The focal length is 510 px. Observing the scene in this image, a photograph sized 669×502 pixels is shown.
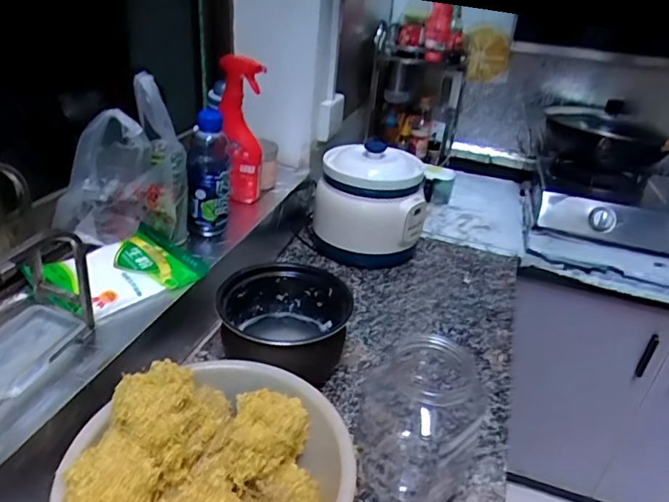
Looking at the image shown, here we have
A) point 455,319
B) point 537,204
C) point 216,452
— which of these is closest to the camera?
point 216,452

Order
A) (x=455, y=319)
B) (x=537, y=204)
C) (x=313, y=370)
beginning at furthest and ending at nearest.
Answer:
(x=537, y=204), (x=455, y=319), (x=313, y=370)

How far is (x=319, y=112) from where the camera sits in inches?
43.64

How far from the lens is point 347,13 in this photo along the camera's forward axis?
134.7 cm

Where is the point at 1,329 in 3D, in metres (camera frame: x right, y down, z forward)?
(-0.390, 0.092, 0.594)

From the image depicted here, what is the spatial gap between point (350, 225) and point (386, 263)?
0.384ft

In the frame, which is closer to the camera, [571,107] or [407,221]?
[407,221]

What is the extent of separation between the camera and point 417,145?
5.162 ft

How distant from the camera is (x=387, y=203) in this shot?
3.250ft

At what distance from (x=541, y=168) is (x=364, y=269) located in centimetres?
75.3

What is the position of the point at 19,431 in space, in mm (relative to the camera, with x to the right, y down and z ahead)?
(-325, 186, 525)

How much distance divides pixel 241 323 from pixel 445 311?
388 millimetres

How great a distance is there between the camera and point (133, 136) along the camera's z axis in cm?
68.0

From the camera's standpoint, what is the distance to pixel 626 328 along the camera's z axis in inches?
44.51

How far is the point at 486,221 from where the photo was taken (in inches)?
53.35

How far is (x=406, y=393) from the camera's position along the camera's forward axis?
76.9 cm

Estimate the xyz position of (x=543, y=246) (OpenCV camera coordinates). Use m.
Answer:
(0.502, -0.010, 1.220)

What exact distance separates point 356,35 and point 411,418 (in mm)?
1071

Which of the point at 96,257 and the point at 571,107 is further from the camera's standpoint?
the point at 571,107

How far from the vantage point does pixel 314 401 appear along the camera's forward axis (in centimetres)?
61.1

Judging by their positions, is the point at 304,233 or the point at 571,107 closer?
the point at 304,233

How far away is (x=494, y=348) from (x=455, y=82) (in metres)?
1.006

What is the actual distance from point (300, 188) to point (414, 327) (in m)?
0.397
